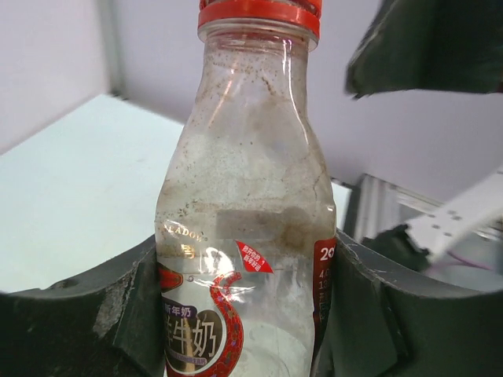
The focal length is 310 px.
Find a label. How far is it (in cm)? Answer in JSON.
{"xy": [324, 247], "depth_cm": 11.0}
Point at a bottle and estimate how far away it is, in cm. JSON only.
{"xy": [245, 216], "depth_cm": 10.1}
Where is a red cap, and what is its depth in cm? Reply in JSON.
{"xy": [302, 13], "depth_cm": 10.1}
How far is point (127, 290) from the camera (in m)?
0.08
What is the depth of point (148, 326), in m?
0.10
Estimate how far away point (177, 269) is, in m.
0.10
